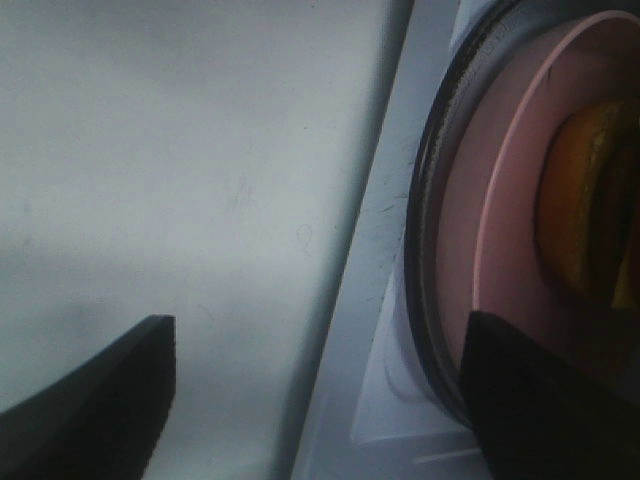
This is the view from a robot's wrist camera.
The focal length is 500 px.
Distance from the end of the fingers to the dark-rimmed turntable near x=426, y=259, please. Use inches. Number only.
3.8
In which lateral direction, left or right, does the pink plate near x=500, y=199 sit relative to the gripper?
right
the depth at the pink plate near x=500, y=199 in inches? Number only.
9.6
